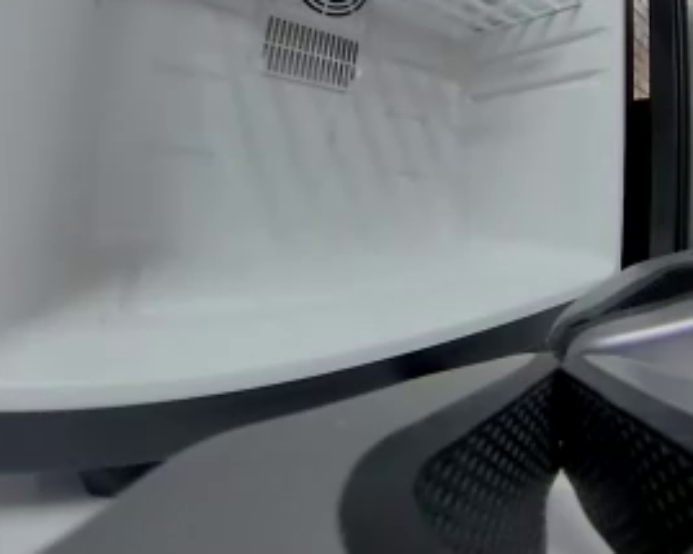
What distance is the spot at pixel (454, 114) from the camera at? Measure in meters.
0.383 metres
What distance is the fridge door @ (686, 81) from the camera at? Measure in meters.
0.192 metres
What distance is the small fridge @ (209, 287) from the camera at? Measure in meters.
0.342 metres
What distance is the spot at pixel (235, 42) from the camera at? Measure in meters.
0.305 metres
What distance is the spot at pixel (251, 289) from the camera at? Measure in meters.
0.353 metres
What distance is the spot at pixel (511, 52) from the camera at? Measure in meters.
0.315 metres
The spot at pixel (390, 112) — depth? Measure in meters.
0.362 metres
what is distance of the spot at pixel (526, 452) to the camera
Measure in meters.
0.091 metres
